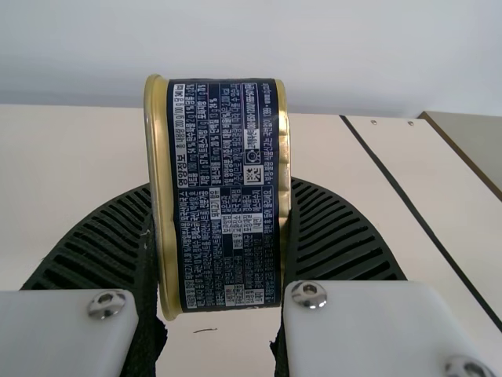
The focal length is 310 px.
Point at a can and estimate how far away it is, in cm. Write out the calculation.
Pixel: (218, 133)
Edge pixels: (213, 79), (232, 308)
Size in the image = √((232 - 213)² + (308 - 79)²) = 230 px
True size ≈ 8.0 cm
Distance from the camera = focal length · true size / size in the image = 310 · 8.0 / 230 = 10.8 cm
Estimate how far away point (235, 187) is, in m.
0.10
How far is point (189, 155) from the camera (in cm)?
10.0
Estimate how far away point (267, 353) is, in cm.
30.7
